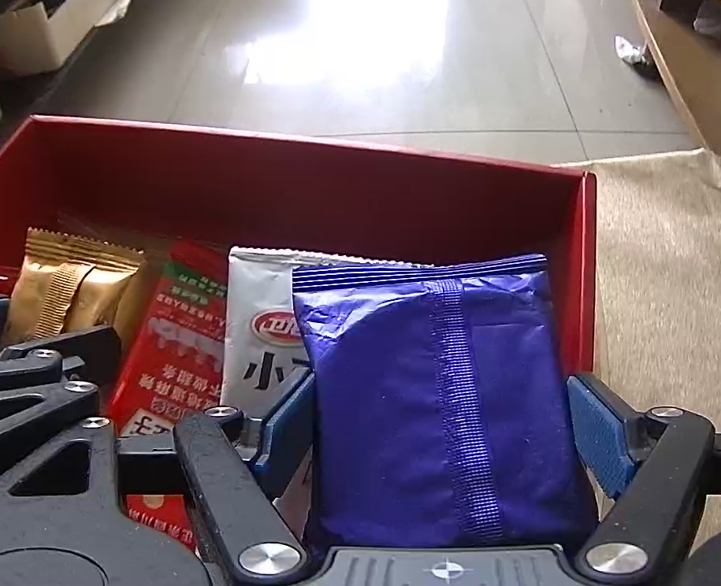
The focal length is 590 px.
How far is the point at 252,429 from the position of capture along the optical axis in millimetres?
103

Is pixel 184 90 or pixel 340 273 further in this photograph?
pixel 184 90

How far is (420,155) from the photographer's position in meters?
0.218

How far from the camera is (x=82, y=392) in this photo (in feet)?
0.357

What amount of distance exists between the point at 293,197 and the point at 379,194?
0.128ft

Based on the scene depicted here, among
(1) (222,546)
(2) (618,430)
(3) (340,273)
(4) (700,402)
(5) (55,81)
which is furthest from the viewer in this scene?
(5) (55,81)

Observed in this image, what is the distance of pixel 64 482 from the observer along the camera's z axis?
0.082 metres

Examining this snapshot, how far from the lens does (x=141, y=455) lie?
9.0 cm

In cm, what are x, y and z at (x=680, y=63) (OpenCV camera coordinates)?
(39.6, -28.8, 61.8)

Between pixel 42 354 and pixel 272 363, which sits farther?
pixel 272 363

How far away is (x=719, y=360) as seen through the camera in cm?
22.4

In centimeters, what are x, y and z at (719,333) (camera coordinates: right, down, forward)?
(16.2, 2.1, 23.2)

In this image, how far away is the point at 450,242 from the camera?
24.3cm

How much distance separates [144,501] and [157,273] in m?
0.094

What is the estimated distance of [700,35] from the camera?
0.659m

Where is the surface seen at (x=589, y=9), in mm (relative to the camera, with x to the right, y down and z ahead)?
(414, -529, 942)

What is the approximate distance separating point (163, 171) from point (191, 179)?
0.050ft

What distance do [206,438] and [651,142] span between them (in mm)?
778

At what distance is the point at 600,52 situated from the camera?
84.8 centimetres

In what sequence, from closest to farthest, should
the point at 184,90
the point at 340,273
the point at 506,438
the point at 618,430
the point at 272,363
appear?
the point at 618,430, the point at 506,438, the point at 340,273, the point at 272,363, the point at 184,90

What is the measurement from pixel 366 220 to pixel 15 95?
26.38 inches

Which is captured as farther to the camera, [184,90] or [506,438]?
[184,90]

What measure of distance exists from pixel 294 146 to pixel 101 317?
0.102 m
